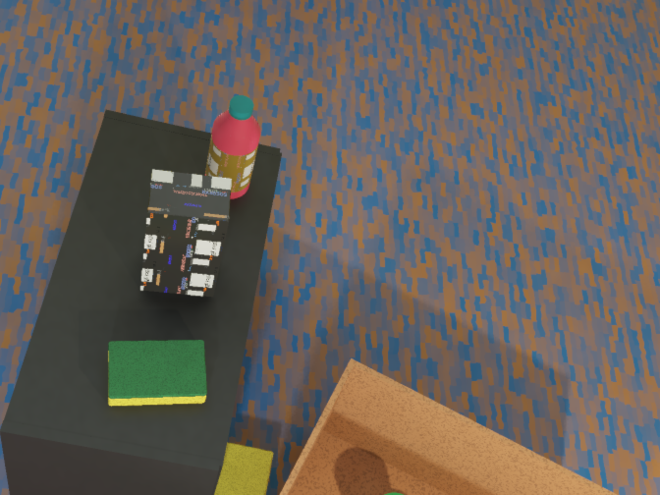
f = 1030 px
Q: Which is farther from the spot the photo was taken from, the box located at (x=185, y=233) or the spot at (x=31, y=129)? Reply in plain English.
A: The farther one is the spot at (x=31, y=129).
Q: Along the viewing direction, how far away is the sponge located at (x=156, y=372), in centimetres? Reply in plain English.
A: It's 121 cm away.
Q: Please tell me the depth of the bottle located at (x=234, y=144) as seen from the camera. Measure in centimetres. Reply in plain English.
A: It's about 131 cm away.
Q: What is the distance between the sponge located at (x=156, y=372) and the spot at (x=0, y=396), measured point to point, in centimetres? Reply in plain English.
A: approx 40 cm
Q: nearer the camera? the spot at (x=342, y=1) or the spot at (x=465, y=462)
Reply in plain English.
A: The spot at (x=465, y=462).
